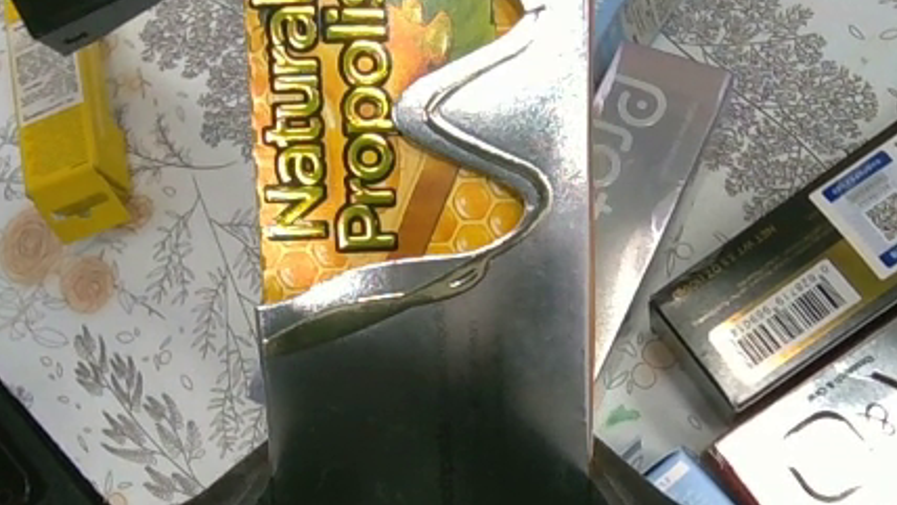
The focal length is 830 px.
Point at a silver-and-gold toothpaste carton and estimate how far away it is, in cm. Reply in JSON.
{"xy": [418, 42], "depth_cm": 10.7}
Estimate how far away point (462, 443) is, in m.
0.114
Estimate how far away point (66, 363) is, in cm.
37.6
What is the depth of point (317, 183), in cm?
10.8
